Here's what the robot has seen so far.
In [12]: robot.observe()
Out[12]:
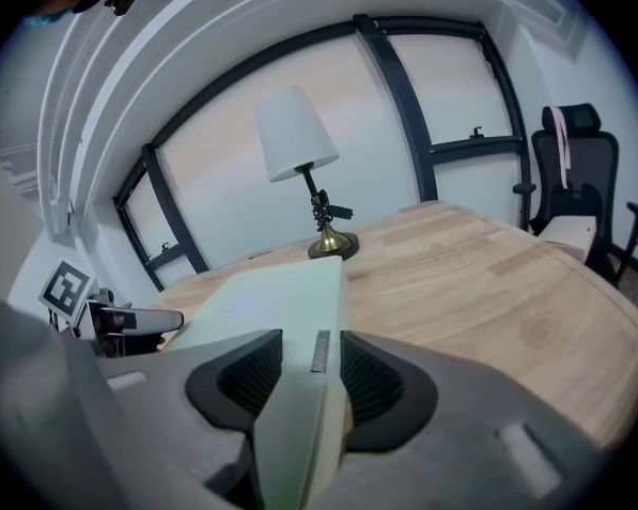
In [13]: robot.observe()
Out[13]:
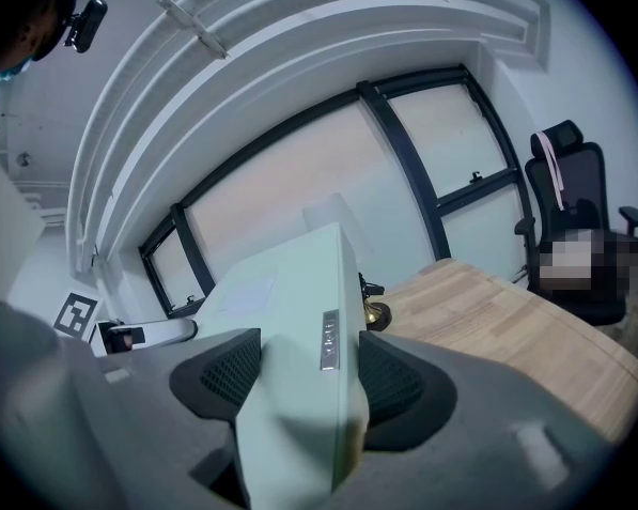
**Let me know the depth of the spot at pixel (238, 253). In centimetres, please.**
Roughly 109.2 cm.

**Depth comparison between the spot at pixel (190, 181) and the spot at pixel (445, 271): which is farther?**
The spot at pixel (190, 181) is deeper.

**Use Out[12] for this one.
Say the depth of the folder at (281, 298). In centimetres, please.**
It's 17.6 cm away.

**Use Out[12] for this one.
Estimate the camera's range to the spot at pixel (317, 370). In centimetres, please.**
Depth: 10.7 cm.

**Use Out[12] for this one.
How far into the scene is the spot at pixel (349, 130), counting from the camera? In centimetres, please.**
Around 68.9 cm.

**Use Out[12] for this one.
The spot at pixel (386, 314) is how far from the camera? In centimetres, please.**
Somewhere near 18.3 cm.

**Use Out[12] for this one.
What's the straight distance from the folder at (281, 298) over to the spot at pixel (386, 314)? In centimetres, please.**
They're about 12.6 cm apart.

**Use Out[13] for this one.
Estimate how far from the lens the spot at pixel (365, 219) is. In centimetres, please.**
90.8 cm, roughly.

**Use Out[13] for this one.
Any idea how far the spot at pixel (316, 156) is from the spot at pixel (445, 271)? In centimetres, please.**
~88.5 cm

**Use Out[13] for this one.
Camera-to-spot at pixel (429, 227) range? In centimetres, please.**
Its depth is about 80.5 cm.

